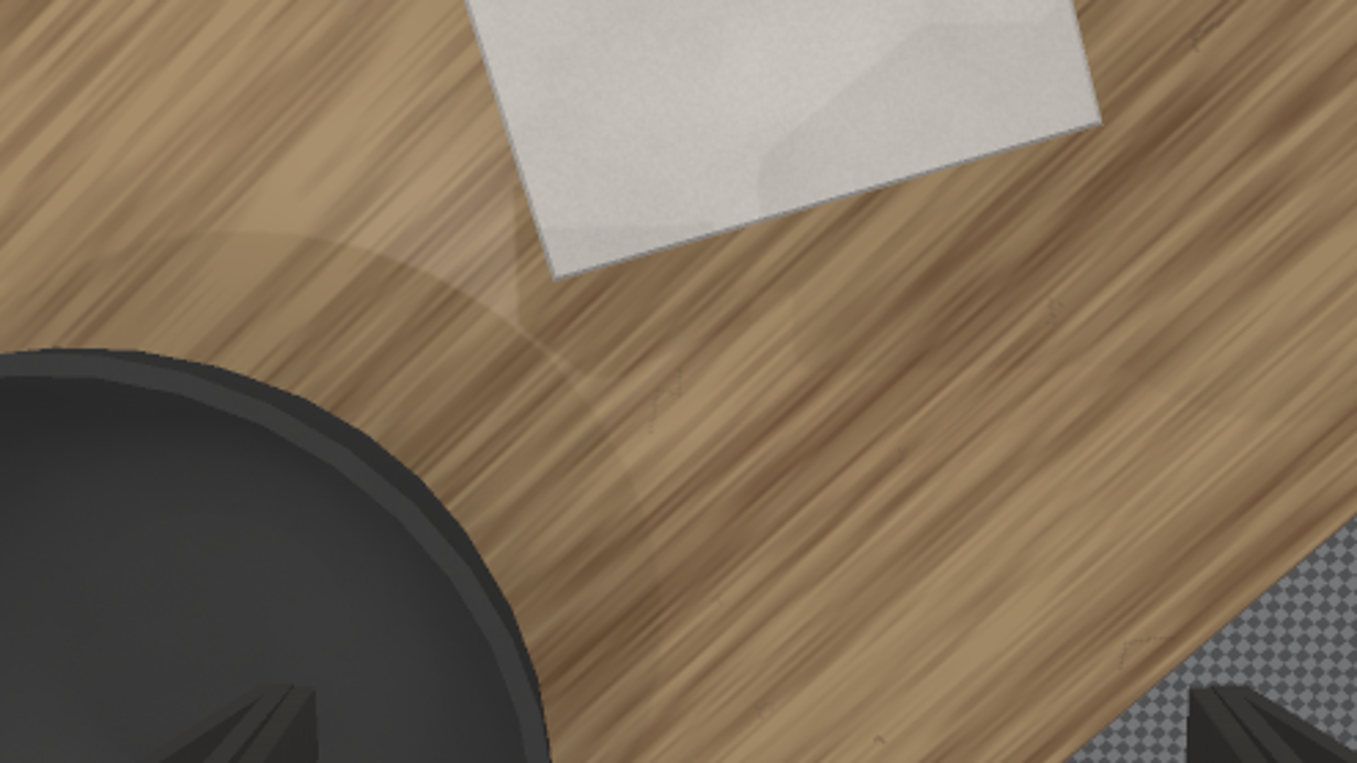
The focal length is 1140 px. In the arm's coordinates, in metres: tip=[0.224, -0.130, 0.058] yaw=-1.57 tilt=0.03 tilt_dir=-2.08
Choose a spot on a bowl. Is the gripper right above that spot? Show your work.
Bowl: pixel (215, 594)
Spot straight below the gripper: (731, 421)
Offset right in the image ≈ -0.088 m
Offset up in the image ≈ -0.028 m
Image right, in the arm's axes = (cos(yaw), sin(yaw)) = (cos(-1.57), sin(-1.57)) = (0.001, -1.000)
Image up, in the arm's axes = (-sin(yaw), cos(yaw)) = (1.000, 0.001)
Move = offset right · image right + offset up · image up = -0.088 · (0.001, -1.000) + (-0.028) · (1.000, 0.001) = (-0.028, 0.088) m
Goal = tip + move = (0.224, -0.130) + (-0.028, 0.088) = (0.196, -0.042) m
Distance to move = √((-0.028)² + 0.088²) = 0.092 m
Lined up (within 0.02 m)? 0.092 ≥ 0.02, so no
